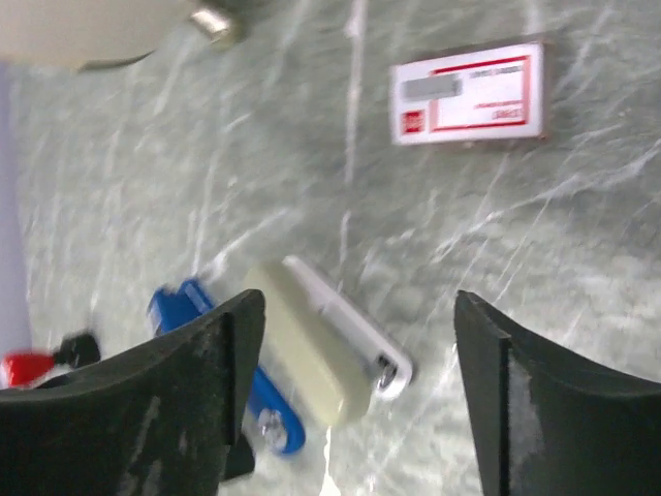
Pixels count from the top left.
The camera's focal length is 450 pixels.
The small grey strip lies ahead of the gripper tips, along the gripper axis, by 0.100 m.
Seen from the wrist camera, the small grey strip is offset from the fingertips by 0.034 m right.
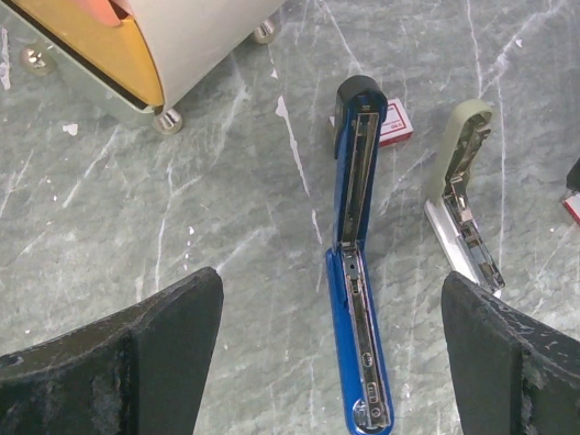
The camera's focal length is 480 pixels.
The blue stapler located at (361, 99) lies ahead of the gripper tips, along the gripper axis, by 0.150 m.
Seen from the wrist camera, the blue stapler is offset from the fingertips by 0.012 m right.
